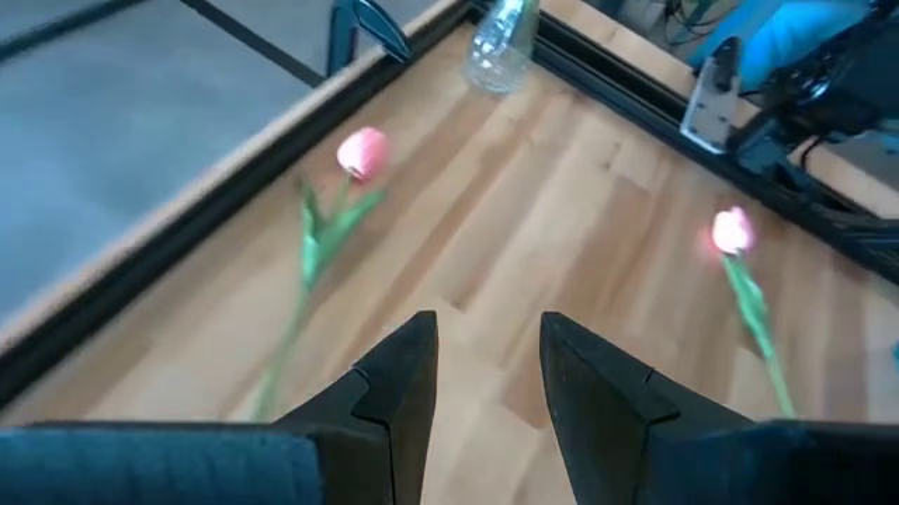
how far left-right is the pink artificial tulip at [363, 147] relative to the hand Left 8.4 centimetres.
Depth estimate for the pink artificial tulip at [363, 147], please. ~37.1 centimetres.
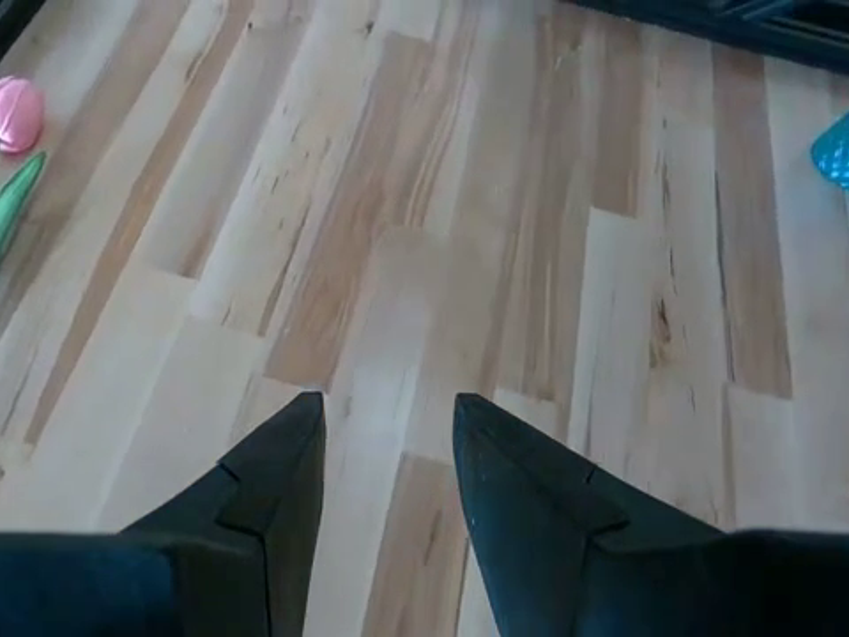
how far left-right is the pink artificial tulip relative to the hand Left 20.8 centimetres.
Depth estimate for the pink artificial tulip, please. ~33.4 centimetres.
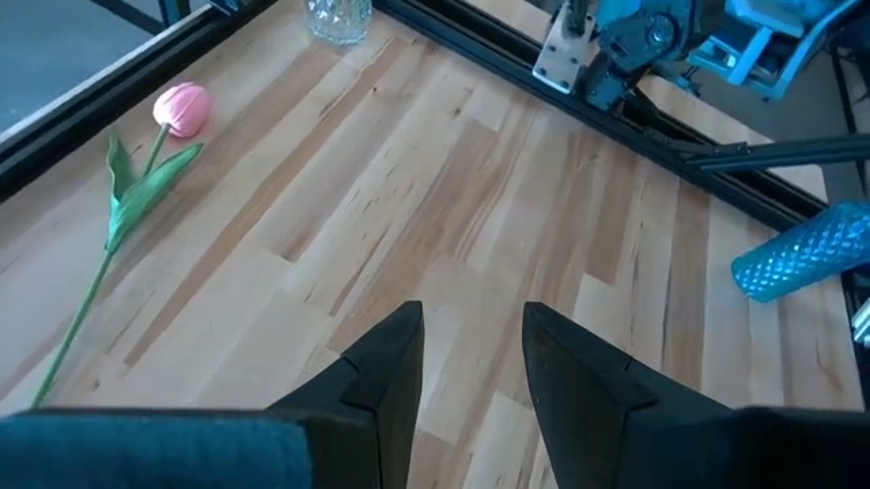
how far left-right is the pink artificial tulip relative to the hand Left 21.0 centimetres.
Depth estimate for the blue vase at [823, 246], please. ~39.9 centimetres.
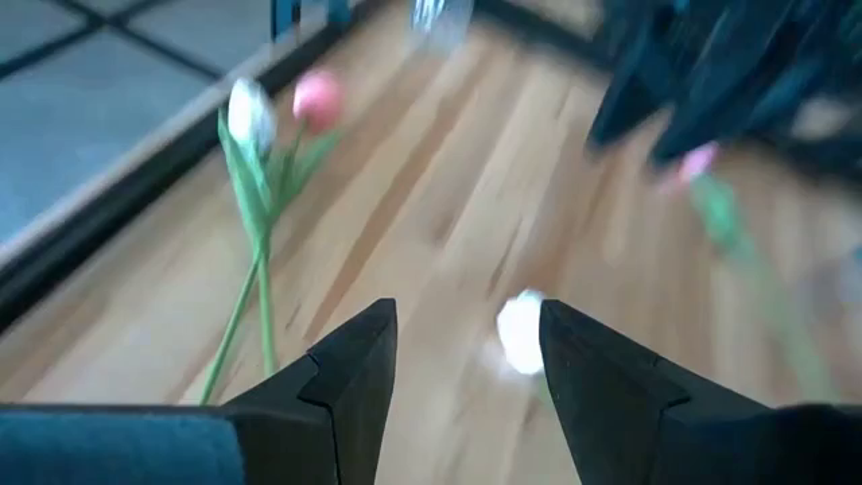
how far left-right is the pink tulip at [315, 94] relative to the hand Left 10.5 centimetres.
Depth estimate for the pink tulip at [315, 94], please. ~34.7 centimetres.
